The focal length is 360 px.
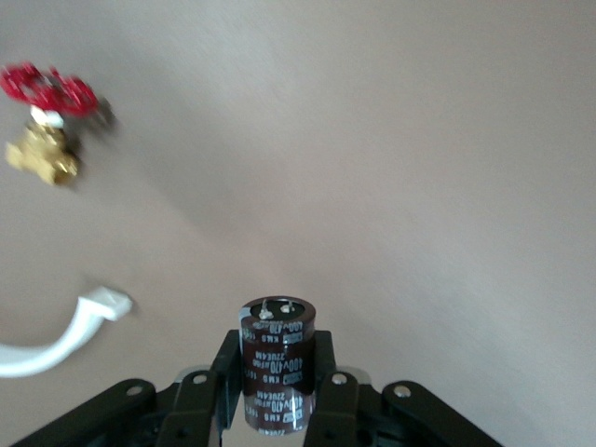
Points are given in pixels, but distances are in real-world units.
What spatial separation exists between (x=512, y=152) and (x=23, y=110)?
35.6 cm

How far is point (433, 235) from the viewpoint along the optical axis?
0.269 meters

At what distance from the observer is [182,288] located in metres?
0.285

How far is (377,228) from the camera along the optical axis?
27.0 cm

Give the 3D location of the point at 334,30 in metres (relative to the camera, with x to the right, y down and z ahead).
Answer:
(0.023, -0.134, 0.244)

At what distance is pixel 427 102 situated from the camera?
0.825ft

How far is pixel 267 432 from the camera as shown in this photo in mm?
137

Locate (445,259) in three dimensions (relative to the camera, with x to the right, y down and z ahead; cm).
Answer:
(11.0, 2.4, 27.3)

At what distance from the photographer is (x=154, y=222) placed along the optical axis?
0.275 meters

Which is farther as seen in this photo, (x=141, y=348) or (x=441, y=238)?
(x=141, y=348)

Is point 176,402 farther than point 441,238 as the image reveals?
No

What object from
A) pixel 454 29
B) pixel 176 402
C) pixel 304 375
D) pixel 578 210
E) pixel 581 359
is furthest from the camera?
pixel 581 359

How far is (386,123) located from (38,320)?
12.51 inches

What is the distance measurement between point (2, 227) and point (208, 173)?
0.561ft

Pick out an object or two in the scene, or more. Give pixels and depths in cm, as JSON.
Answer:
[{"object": "electrolytic capacitor", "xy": [277, 363], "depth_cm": 13.2}, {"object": "red-handled brass valve", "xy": [47, 122], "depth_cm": 23.9}]

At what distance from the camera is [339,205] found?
0.268m

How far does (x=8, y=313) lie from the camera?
0.295 meters

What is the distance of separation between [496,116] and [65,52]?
1.009 ft
